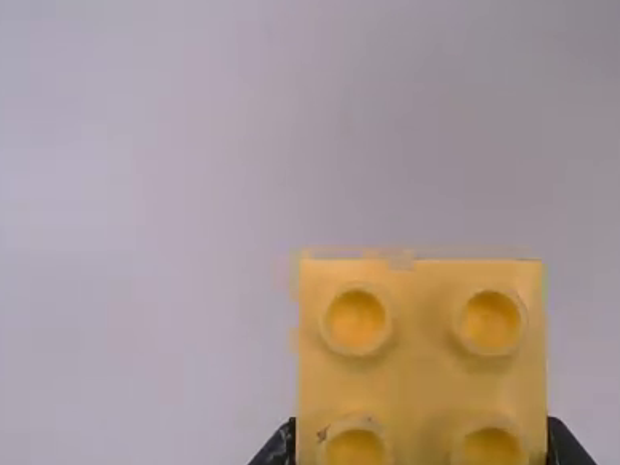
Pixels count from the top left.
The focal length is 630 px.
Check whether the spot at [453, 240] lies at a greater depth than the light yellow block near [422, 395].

yes

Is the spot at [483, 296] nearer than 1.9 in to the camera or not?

no

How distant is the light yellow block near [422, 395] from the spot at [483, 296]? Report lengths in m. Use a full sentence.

Measured point to point, the spot at [483, 296] and the light yellow block near [422, 395] are 0.015 m apart.

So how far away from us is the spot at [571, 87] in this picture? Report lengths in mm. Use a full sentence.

Relative to the camera, the spot at [571, 87] sits at a depth of 273 mm.

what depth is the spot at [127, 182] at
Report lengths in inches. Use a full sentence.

From where the picture was taken, the spot at [127, 182] is about 11.5 in away.

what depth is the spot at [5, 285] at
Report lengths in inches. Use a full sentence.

The z-distance from the camera to the spot at [5, 285] is 11.1 in.

